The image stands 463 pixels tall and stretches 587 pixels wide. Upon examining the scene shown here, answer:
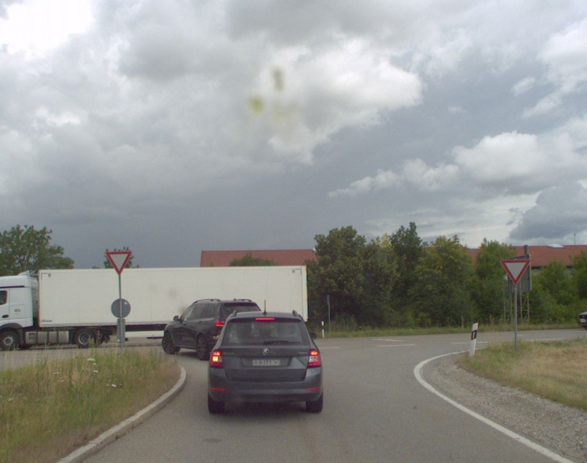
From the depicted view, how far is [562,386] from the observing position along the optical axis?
8.63 meters

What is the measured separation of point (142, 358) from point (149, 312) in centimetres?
1328

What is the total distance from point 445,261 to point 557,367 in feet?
98.7

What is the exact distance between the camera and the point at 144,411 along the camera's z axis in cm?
651

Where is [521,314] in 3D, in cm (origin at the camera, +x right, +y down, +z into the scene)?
(1812, 674, 4067)

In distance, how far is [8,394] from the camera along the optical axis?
754cm

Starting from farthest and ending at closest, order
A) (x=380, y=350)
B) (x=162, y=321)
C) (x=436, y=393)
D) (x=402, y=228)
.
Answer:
(x=402, y=228)
(x=162, y=321)
(x=380, y=350)
(x=436, y=393)

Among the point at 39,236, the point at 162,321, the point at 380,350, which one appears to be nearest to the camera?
the point at 380,350

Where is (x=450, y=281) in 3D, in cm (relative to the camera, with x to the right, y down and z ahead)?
(1259, 417, 4108)

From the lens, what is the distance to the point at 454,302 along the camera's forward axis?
38.5m

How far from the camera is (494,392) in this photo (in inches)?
335

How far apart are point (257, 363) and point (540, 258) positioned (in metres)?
64.8

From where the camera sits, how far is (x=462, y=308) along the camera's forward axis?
127ft

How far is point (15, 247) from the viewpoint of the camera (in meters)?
34.5

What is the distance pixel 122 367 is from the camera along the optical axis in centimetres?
950

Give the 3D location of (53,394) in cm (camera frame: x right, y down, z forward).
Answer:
(-375, 250, 736)

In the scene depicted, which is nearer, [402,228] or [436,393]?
[436,393]

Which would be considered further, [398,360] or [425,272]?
[425,272]

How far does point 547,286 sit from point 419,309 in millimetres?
12485

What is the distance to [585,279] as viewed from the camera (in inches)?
1768

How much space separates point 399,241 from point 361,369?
36895 millimetres

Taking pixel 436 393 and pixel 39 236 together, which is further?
pixel 39 236

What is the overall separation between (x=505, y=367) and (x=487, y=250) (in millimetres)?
39822
